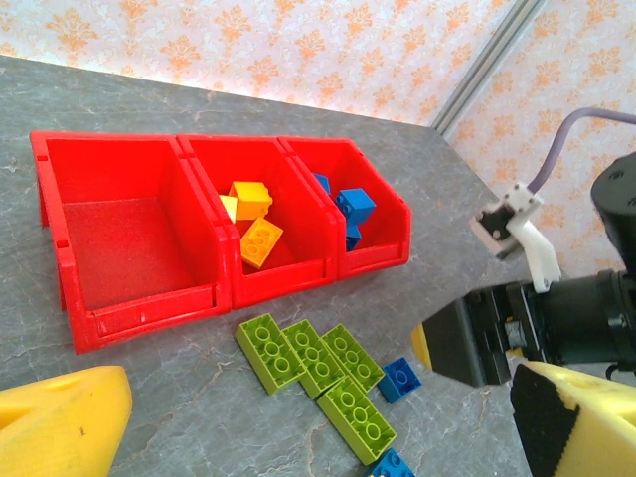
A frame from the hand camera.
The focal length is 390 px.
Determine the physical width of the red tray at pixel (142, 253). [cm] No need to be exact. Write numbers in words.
Twelve centimetres
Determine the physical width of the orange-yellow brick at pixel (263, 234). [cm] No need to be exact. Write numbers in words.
Three centimetres
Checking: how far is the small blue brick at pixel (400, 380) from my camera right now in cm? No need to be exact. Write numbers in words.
Thirty-eight centimetres
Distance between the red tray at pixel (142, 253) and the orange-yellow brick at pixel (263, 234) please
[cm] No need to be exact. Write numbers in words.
Twelve centimetres
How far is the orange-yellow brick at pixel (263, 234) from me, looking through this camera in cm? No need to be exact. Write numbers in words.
Forty-three centimetres
